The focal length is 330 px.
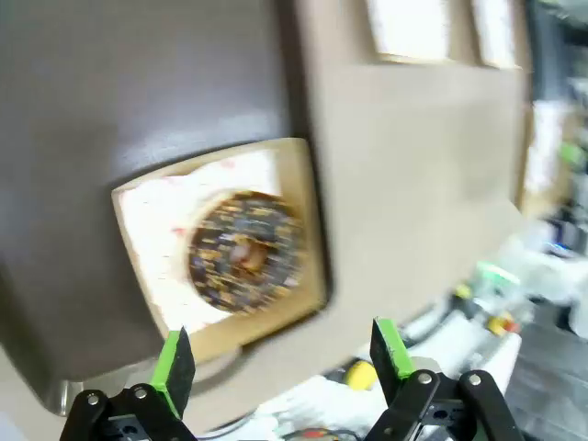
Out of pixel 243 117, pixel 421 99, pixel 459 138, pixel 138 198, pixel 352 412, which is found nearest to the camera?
pixel 138 198

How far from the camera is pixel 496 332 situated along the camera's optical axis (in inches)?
33.96

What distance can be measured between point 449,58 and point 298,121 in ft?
0.802

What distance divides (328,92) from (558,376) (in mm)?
3918

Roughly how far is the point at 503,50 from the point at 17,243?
2.139 ft

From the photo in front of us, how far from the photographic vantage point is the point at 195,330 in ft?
0.776

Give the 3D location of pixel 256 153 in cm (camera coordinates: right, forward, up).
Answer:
(-2.6, 23.3, 5.1)

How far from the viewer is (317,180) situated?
0.878ft

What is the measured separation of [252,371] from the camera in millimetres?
312

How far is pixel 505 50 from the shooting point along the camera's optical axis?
407 mm

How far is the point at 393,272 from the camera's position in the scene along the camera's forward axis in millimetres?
382

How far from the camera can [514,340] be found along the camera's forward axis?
38.03 inches

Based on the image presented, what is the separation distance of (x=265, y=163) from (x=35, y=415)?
1.033 feet

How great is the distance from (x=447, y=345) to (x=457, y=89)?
2.241ft

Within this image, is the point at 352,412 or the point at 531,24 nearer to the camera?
the point at 531,24

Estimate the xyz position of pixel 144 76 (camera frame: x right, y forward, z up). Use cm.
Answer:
(-10.5, 20.3, 10.5)

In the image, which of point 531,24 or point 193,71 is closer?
point 193,71

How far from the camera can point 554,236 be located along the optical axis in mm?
1861

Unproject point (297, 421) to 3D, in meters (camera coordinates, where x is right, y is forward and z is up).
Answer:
(0.006, 0.554, -0.371)

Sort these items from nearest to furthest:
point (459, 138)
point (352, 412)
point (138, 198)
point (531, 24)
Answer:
point (138, 198)
point (459, 138)
point (531, 24)
point (352, 412)

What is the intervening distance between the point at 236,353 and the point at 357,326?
166 millimetres

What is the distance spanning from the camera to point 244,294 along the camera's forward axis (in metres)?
0.247

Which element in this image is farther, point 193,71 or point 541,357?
point 541,357
